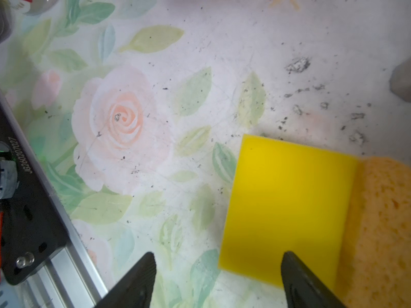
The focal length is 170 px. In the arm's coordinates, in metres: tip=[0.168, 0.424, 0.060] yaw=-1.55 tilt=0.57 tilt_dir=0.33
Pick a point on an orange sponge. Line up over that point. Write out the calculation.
Orange sponge: pixel (409, 232)
Where the gripper would land: (222, 247)
Offset right in the image ≈ 0.103 m
Offset up in the image ≈ 0.016 m
Image right, in the arm's axes = (cos(yaw), sin(yaw)) = (cos(-1.55), sin(-1.55)) = (0.021, -1.000)
Image up, in the arm's axes = (-sin(yaw), cos(yaw)) = (1.000, 0.021)
Move = offset right · image right + offset up · image up = 0.103 · (0.021, -1.000) + 0.016 · (1.000, 0.021) = (0.018, -0.103) m
New position = tip + move = (0.168, 0.424) + (0.018, -0.103) = (0.186, 0.321) m
Length of the move = √(0.018² + (-0.103)²) = 0.105 m
Lined up before the move (within 0.02 m)? 0.105 ≥ 0.02, so no
